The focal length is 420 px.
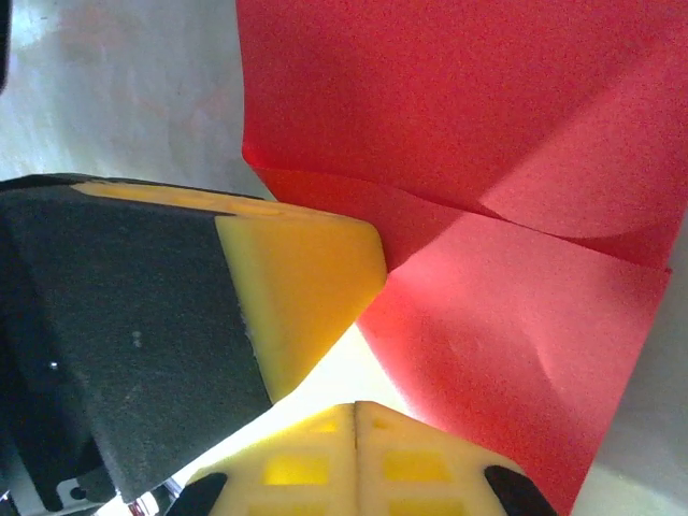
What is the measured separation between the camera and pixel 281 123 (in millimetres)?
105

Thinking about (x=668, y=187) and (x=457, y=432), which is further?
(x=457, y=432)

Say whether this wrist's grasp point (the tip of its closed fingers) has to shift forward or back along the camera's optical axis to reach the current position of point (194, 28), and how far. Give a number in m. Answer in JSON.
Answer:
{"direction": "forward", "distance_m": 0.022}

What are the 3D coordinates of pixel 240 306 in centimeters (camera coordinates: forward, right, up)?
(7.0, -1.8, -0.8)

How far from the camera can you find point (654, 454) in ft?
0.247

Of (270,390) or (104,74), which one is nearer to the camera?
(270,390)

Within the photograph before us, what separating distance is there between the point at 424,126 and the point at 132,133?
0.125 metres

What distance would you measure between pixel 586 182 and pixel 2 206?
0.090 metres

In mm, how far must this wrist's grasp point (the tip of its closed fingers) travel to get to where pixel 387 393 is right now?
26

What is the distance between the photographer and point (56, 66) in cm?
18.1

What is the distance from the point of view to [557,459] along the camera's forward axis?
3.43 inches

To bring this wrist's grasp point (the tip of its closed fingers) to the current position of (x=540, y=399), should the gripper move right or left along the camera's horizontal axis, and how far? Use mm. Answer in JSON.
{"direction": "right", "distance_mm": 38}

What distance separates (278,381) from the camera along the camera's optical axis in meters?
0.074

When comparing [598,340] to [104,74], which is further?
[104,74]

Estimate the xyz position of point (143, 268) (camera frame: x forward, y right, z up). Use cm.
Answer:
(6.6, -3.2, -0.1)

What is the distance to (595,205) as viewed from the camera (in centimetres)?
6.7

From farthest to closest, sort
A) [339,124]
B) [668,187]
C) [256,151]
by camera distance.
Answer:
1. [256,151]
2. [339,124]
3. [668,187]

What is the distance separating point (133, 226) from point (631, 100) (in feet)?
0.250

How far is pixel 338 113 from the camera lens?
0.093m

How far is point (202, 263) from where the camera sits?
0.067 m

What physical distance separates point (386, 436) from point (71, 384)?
54 mm

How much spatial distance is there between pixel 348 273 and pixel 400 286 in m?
0.018

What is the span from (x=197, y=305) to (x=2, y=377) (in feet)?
0.132

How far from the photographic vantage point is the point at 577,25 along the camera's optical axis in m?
0.060

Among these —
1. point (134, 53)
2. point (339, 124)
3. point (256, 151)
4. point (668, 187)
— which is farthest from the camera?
point (134, 53)

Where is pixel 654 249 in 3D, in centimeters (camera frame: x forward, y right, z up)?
(6.4, 4.7, 0.1)

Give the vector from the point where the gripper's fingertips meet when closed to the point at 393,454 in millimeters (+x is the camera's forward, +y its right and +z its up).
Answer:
(-22, 6, 3)
